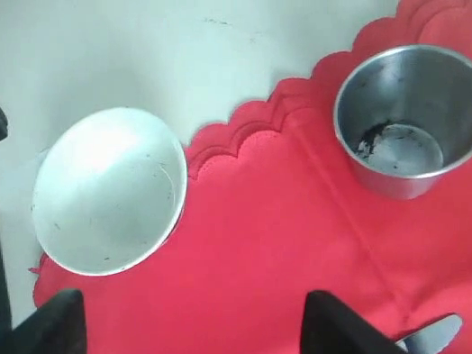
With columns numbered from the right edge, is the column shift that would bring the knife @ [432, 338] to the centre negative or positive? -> positive
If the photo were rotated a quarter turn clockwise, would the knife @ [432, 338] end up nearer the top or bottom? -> bottom
